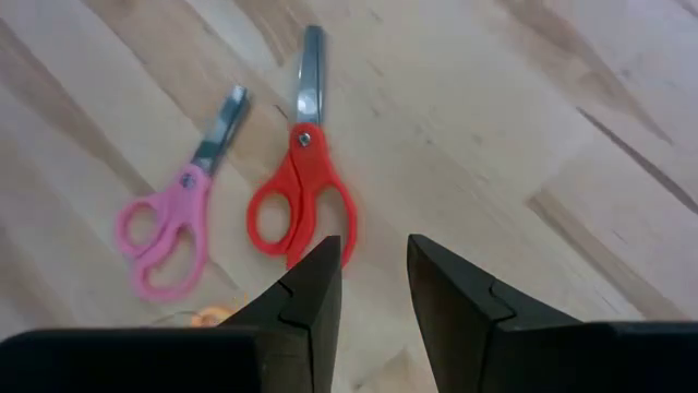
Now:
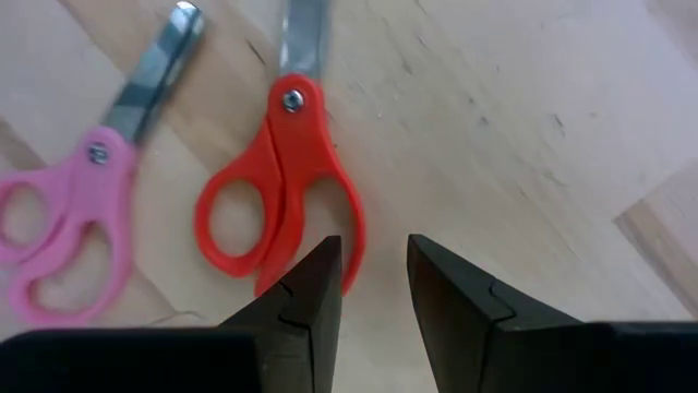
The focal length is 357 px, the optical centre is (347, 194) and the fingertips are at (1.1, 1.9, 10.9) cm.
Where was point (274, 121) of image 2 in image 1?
[293, 153]
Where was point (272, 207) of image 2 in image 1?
[295, 209]
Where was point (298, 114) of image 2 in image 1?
[308, 147]
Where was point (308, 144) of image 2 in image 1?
[316, 166]
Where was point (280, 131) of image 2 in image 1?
[298, 159]
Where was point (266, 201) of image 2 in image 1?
[291, 205]
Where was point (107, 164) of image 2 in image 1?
[192, 188]
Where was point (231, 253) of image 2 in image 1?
[270, 241]
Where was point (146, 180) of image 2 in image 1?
[216, 197]
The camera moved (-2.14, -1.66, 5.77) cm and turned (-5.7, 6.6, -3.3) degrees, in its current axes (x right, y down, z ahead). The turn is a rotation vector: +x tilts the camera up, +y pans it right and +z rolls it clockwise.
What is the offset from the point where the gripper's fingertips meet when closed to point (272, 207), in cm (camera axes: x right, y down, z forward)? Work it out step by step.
In image 1: (295, 209)
Lens distortion: small
Corrected for the turn = (295, 209) rotated by (5.7, -6.6, 3.3) degrees = (252, 169)
Disparity in y = 169 - 207 = -38 px
Pixels from centre = 169 - 194 = -25 px
Depth = (focal length · move down - pixels from centre · move ahead) / disparity = (357 · (-1.66) - (-25) · 5.77) / (-38) = (-592.62 - (-144.25)) / (-38) = -448.37 / (-38) = 11.8 cm
Right of the camera = (x - centre x) · depth / focal length = (272 - 347) · 11.8 / 357 = -2.5 cm
Down from the camera = (y - centre y) · depth / focal length = (207 - 194) · 11.8 / 357 = 0.4 cm
From the fingertips = (right, down, depth) - fingertips = (-2.5, 0.4, 11.8) - (1.1, 1.9, 10.9) = (-3.6, -1.5, 0.9) cm
If I closed now, would that point be between the fingertips? maybe
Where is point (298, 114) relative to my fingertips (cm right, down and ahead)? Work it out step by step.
In image 1: (308, 147)
Lens distortion: small
Corrected for the turn = (308, 147) rotated by (5.7, -6.6, 3.3) degrees = (268, 105)
Disparity in x = 268 - 298 = -30 px
Pixels from centre = 268 - 347 = -79 px
Depth = (focal length · move right - pixels from centre · move ahead) / disparity = (357 · (-2.14) - (-79) · 5.77) / (-30) = (-763.98 - (-455.83)) / (-30) = -308.15 / (-30) = 10.3 cm
Right of the camera = (x - centre x) · depth / focal length = (298 - 347) · 10.3 / 357 = -1.4 cm
Down from the camera = (y - centre y) · depth / focal length = (114 - 194) · 10.3 / 357 = -2.3 cm
From the fingertips = (right, down, depth) - fingertips = (-1.4, -2.3, 10.3) - (1.1, 1.9, 10.9) = (-2.5, -4.2, -0.6) cm
If I closed now, would that point be between the fingertips? no
